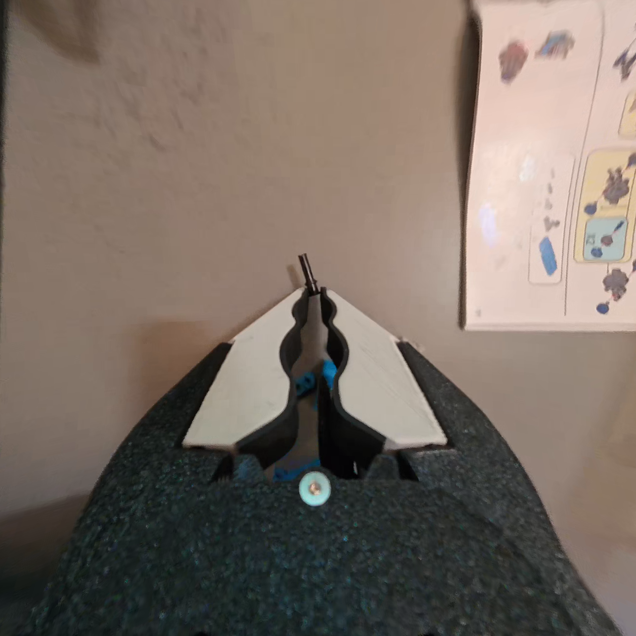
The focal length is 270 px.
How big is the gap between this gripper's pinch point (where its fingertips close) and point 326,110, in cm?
11.1

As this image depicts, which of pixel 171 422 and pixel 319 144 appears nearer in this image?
pixel 171 422

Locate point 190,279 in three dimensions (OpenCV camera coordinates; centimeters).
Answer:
(-8.2, -2.5, 17.2)

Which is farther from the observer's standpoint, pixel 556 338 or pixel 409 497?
pixel 556 338

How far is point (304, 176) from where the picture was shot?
16.4 centimetres

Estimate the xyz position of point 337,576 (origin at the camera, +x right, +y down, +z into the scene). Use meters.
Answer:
(0.003, 0.040, 0.041)

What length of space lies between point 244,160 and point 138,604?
0.189m

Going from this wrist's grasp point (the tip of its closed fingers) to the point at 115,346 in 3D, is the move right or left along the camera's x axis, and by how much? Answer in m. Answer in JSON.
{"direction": "left", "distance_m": 0.133}

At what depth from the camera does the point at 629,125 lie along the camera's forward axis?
141mm

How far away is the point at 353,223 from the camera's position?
0.538ft

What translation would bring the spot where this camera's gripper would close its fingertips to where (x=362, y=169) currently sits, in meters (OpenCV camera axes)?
(0.028, -0.075, 0.010)

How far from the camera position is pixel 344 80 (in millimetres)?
159

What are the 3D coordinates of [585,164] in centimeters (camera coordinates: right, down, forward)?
(14.7, -8.5, 14.7)

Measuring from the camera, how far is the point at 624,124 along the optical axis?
5.56 inches

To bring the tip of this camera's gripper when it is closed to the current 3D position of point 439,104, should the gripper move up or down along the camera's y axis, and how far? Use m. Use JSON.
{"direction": "up", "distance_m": 0.110}

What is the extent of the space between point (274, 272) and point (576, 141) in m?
0.182

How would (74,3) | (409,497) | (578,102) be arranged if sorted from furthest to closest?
(74,3)
(578,102)
(409,497)

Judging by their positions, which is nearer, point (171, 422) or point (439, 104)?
point (171, 422)

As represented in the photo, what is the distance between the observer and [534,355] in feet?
0.529

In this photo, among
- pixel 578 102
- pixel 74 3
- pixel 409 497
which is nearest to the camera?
pixel 409 497

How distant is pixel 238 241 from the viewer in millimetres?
169

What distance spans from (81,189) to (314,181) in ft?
0.496

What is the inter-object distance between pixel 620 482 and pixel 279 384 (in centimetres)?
22.5

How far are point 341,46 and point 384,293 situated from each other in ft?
0.487

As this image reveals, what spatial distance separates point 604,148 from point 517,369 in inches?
5.07

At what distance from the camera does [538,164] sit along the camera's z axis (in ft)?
0.487

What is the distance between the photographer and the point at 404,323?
0.543 ft
